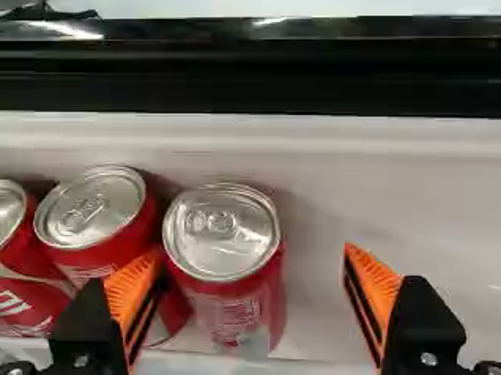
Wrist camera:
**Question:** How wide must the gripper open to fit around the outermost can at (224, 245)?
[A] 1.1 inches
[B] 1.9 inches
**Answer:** [B]

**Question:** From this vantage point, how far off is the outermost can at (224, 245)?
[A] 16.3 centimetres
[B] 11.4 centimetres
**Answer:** [A]

